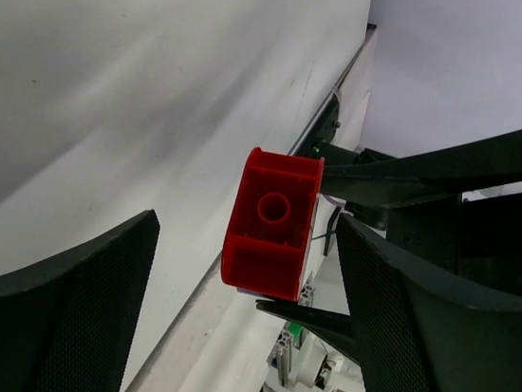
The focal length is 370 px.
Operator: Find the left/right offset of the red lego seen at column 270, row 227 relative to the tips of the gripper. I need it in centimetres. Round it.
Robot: right: 1
